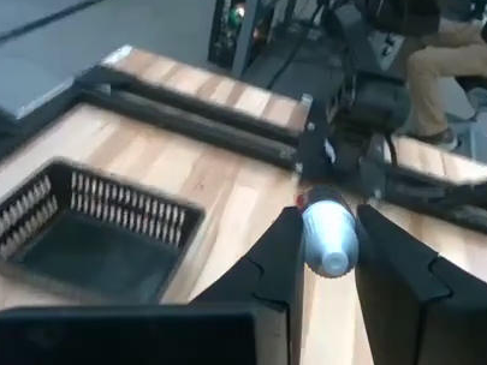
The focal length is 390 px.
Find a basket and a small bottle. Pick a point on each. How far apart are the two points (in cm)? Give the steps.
Basket: at (85, 235), depth ≈ 36.9 cm
Small bottle: at (326, 215), depth ≈ 9.7 cm
Gap across the image ≈ 21.7 cm
Depth gap = 36.9 − 9.7 = 27.2 cm
Distance = √(gap across the image² + depth gap²) = √(21.7² + 27.2²) = 34.8 cm
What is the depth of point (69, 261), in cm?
34.5
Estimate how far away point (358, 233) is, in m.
0.09
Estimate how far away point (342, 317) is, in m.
0.38
